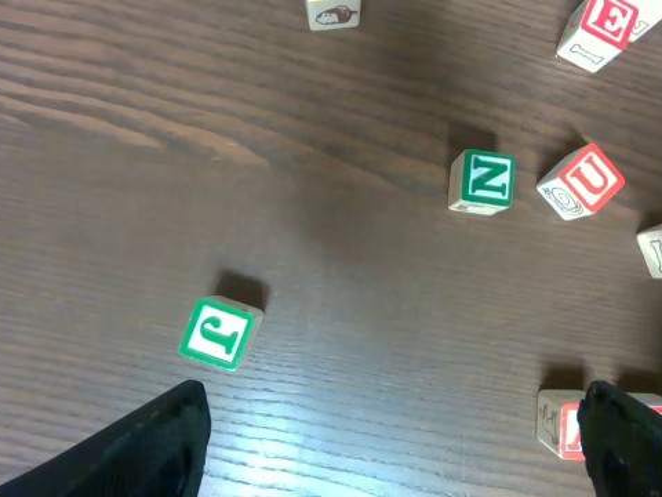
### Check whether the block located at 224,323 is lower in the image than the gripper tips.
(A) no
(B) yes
A

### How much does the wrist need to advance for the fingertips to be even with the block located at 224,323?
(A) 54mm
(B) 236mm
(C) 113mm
C

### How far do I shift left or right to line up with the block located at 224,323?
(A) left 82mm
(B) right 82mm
A

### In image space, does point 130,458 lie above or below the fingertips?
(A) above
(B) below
B

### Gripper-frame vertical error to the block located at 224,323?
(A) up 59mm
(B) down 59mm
B

